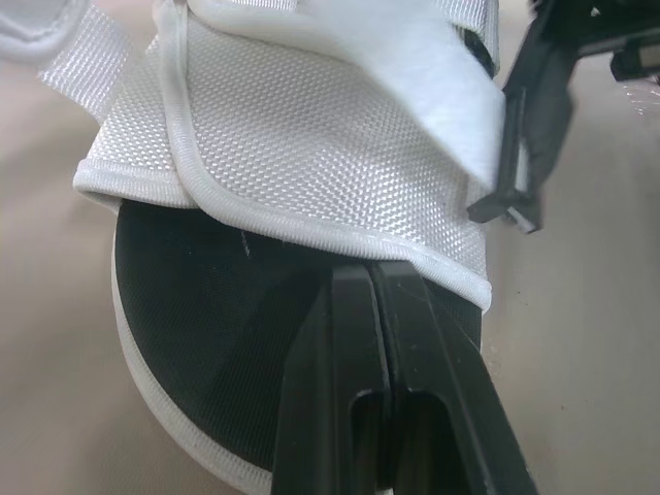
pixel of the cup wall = Not in frame
white woven strap pixel = (310, 144)
viewer distance to the spot at pixel (223, 473) = 0.084 meters
